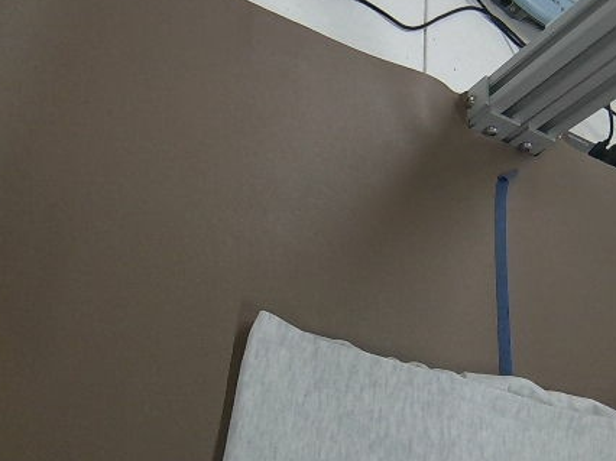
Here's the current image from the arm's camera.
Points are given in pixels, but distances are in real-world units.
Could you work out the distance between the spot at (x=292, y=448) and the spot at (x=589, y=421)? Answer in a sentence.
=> My estimate is 21.0 centimetres.
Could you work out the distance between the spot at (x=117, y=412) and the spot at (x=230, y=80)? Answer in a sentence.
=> My estimate is 20.6 centimetres.
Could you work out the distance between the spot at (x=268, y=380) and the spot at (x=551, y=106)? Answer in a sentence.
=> My estimate is 27.0 centimetres.
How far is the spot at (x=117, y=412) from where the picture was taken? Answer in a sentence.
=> It's roughly 29.9 centimetres from the lens.
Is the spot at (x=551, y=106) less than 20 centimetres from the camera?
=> no
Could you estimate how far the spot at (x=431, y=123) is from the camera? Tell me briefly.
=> 47.1 centimetres.
